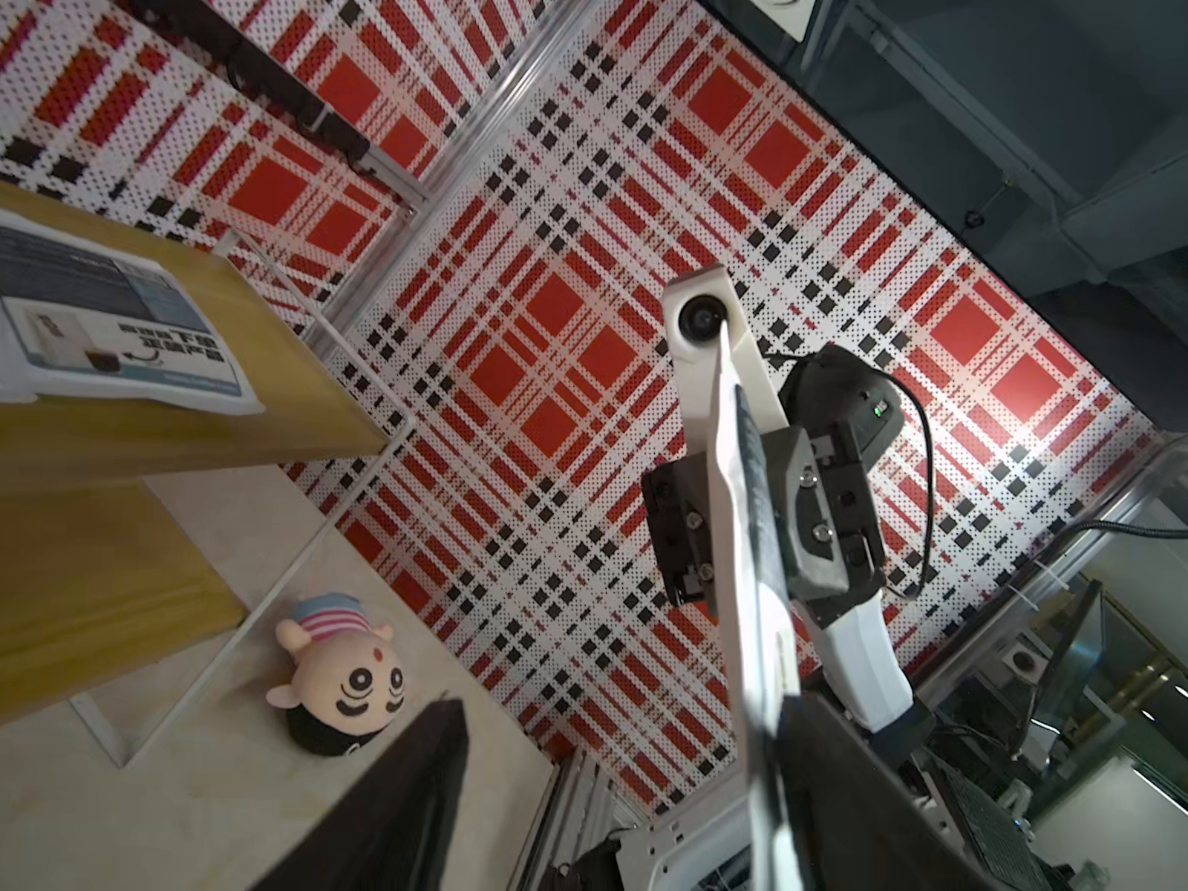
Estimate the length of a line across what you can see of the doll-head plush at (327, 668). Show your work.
True size ≈ 15.1 cm
Edge pixels: (281, 622), (384, 726)
Size in pixels = √((384 − 281)² + (726 − 622)²) = 146 px
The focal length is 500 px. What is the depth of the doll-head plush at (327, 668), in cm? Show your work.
Depth = focal length × true size / size in pixels = 500 × 15.1 / 146 = 51.7 cm
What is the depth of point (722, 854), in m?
0.469
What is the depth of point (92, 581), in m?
0.325
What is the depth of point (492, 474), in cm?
82.1
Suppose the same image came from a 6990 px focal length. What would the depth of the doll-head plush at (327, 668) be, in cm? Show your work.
Depth = focal length × true size / size in pixels = 6990 × 15.1 / 146 = 722.9 cm
